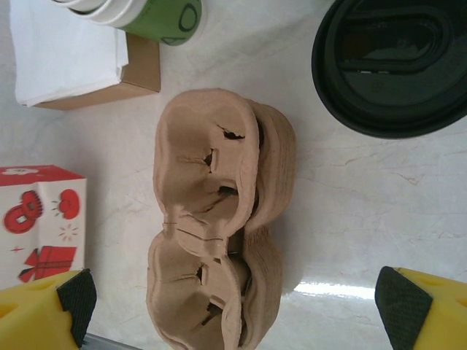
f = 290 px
Query: From the camera's view, which side of the black lid @ <390, 58>, left or right, is farther from the gripper?
Result: Right.
Query: Is it accurate to tell a viewer of this photo that the black lid @ <390, 58> sits on the left side of the brown pulp cup carrier @ <226, 160>?
Result: No.
Query: Suppose a leash fixed at the camera lets a toy go as far as the black lid @ <390, 58> at most. Could the toy get to the brown pulp cup carrier @ <226, 160>?
Result: No.
Query: After exchanging the positions of the brown pulp cup carrier @ <226, 160> and the black lid @ <390, 58>, would the camera see the black lid @ <390, 58> as the nearer of the two?
Result: No.
Query: Does a band rising from the image's bottom edge touch the black lid @ <390, 58> before it touches the brown pulp cup carrier @ <226, 160>?
Result: No.
Query: In top-left-origin pixel coordinates, would checking whether the y of the brown pulp cup carrier @ <226, 160> is below the y of the black lid @ <390, 58> numerically return true?
Result: No.
